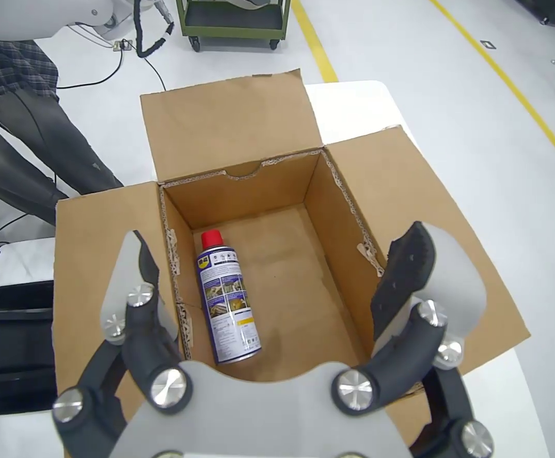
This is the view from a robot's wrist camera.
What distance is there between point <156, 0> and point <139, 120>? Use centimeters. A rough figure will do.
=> ~118 cm
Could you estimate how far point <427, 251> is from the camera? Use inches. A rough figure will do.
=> Looks like 3 in.
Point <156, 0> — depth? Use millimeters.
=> 285 mm from the camera.
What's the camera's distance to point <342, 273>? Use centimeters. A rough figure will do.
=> Maybe 40 cm.
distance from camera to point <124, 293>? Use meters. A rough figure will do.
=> 0.09 m or so.
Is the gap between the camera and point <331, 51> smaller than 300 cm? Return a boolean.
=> true
